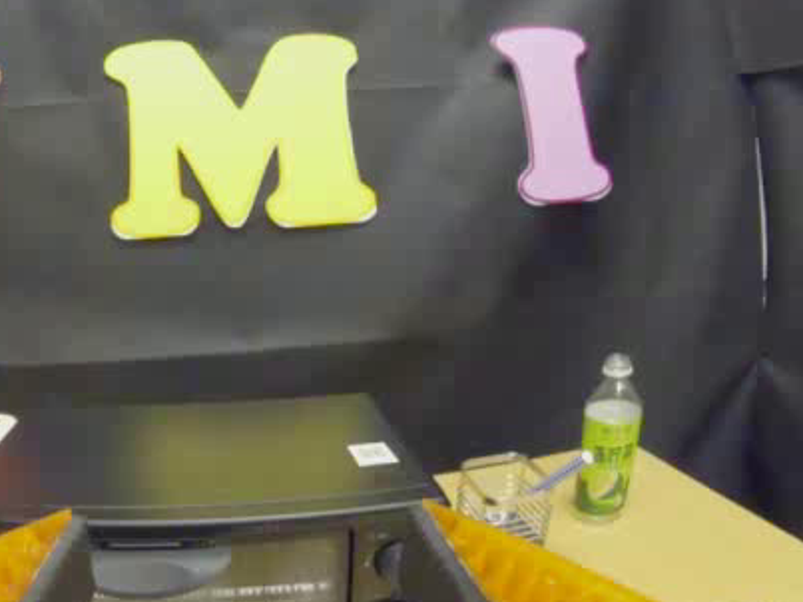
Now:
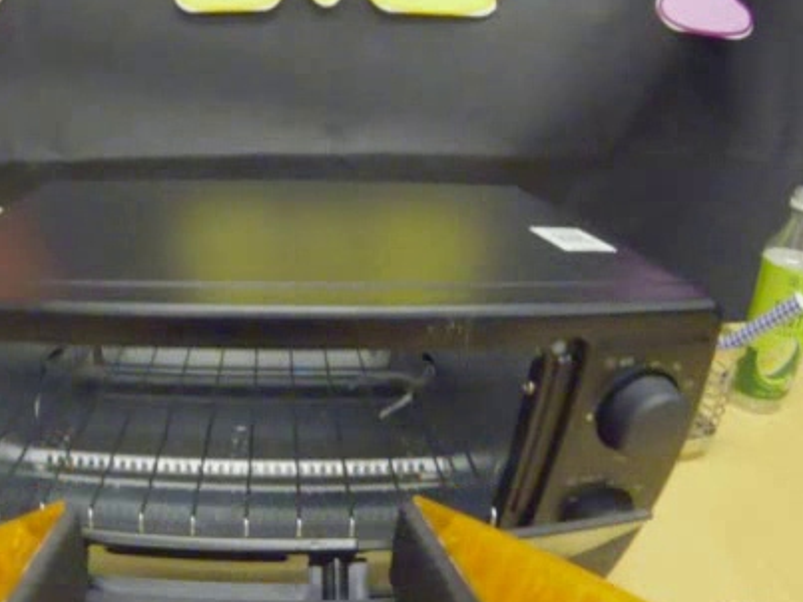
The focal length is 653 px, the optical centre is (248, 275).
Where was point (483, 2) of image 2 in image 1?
[365, 209]
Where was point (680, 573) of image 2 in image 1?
out of view
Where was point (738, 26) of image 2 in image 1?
[596, 188]
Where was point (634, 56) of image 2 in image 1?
[500, 234]
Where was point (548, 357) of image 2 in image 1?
[332, 541]
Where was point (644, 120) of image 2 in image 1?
[513, 286]
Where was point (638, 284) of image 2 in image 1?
[391, 495]
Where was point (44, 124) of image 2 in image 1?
[16, 333]
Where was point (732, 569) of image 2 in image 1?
out of view
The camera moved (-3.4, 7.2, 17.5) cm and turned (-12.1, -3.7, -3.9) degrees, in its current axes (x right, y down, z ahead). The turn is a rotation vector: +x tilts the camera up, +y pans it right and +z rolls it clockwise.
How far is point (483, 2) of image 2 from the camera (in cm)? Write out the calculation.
In image 1: (365, 209)
Lens distortion: too large to triangulate
Depth by eye ≈ 60.9 cm
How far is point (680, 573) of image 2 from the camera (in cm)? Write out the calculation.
In image 1: out of view, so can't triangulate
Depth by eye ≈ 24.7 cm
